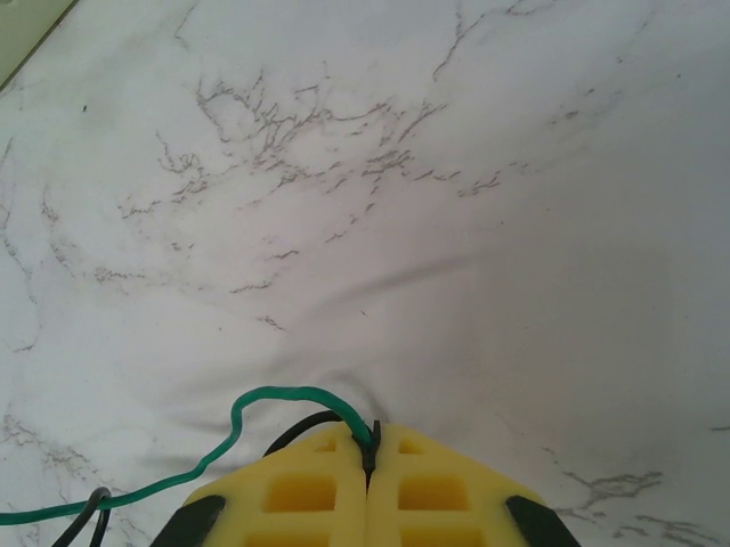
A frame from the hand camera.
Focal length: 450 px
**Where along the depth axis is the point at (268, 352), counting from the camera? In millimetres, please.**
roughly 138 millimetres

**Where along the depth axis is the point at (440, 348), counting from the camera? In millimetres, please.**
roughly 113 millimetres

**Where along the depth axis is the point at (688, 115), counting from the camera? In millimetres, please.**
roughly 91 millimetres

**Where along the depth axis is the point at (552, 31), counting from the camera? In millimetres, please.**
roughly 104 millimetres

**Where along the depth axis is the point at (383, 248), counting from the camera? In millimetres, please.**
roughly 121 millimetres

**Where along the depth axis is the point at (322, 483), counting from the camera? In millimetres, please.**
roughly 72 millimetres

